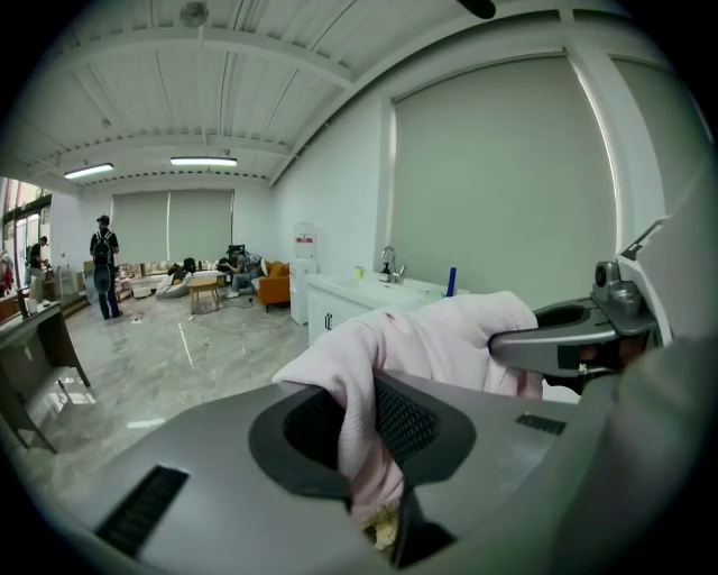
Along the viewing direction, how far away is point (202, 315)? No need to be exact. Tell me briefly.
The camera is separated from point (202, 315) by 213 centimeters.

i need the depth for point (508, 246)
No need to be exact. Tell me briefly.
The distance from the camera to point (508, 246) is 78 centimeters.

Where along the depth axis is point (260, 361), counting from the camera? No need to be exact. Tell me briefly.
Point (260, 361) lies at roughly 139 centimeters from the camera.

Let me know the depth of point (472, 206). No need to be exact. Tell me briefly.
The distance between the lens and point (472, 206) is 90 centimeters.

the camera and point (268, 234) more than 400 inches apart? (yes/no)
No

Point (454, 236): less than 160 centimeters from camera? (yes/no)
Yes

